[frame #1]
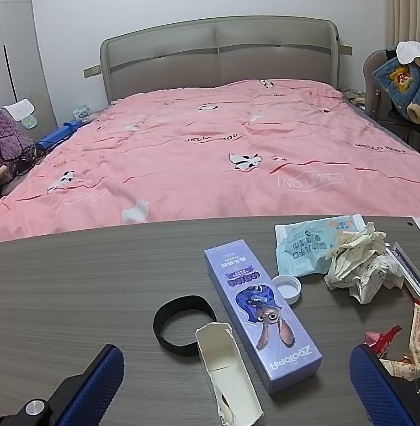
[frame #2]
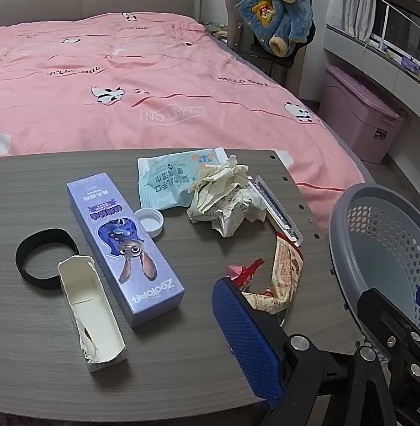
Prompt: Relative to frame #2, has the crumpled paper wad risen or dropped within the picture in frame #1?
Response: Dropped.

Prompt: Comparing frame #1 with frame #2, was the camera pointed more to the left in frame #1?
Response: Yes.

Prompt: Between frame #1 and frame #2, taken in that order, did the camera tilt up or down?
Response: Down.

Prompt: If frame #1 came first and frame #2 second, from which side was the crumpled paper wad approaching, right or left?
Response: Right.

